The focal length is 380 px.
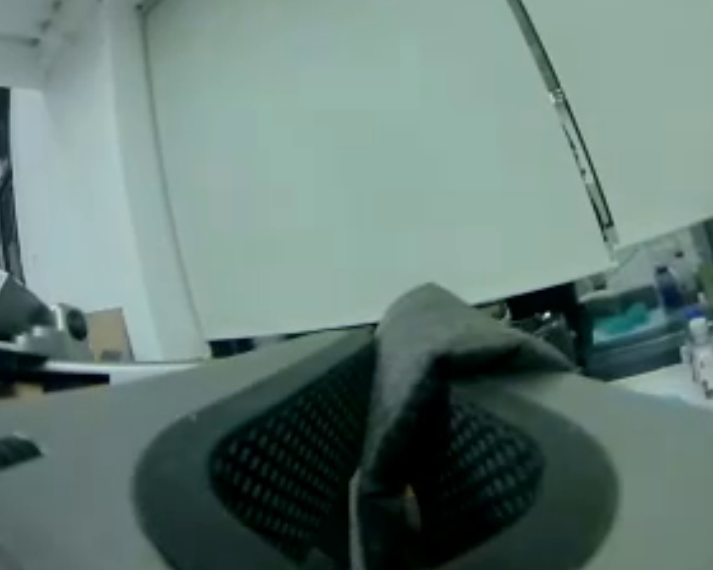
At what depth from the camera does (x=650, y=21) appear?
619 mm

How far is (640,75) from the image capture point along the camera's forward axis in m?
0.68

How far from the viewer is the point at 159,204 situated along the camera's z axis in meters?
1.73

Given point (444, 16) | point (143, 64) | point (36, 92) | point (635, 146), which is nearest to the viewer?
point (635, 146)

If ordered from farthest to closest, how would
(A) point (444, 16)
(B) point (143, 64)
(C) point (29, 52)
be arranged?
(C) point (29, 52)
(B) point (143, 64)
(A) point (444, 16)

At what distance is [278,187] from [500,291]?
827mm

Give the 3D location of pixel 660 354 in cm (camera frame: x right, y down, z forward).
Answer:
(82.6, 25.3, 94.2)

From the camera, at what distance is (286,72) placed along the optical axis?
1198 millimetres

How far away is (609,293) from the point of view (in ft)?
4.51

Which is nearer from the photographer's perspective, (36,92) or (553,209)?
(553,209)

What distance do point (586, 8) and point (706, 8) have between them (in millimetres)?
308

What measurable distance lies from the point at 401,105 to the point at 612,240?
2.253ft

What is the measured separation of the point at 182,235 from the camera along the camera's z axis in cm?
175.2

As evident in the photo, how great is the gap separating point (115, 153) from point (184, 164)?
36.4 centimetres

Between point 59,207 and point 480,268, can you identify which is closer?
point 480,268

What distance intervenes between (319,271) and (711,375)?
1.15 metres

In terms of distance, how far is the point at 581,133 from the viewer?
2.636 feet

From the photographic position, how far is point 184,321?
1.80 meters

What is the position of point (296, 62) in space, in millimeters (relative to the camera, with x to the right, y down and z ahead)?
(-221, -750, 1163)

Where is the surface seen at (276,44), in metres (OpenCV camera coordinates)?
(-0.311, -0.846, 1.189)

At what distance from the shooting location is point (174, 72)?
1.54m

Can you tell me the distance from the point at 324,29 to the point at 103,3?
148.7 centimetres
